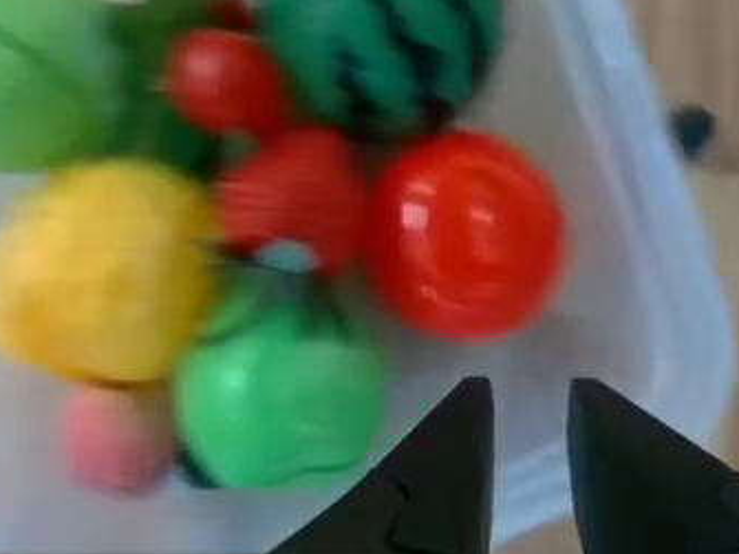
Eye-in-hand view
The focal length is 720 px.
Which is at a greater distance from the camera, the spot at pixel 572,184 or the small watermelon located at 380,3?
Depth comparison of the spot at pixel 572,184 and the small watermelon located at 380,3: the farther is the spot at pixel 572,184.
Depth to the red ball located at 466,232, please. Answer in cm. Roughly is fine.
Seen from the camera, the red ball located at 466,232 lies at a depth of 17 centimetres.
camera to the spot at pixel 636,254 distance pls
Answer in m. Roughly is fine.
The estimated depth of the spot at pixel 636,254 from the camera is 0.22 metres.
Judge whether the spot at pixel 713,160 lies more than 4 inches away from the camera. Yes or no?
Yes.
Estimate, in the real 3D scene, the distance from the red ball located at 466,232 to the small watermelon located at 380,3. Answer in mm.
distance from the red ball located at 466,232 to the small watermelon located at 380,3 is roughly 54 millimetres
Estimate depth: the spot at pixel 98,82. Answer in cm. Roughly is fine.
In this image, the depth of the spot at pixel 98,82 is roughly 17 centimetres.
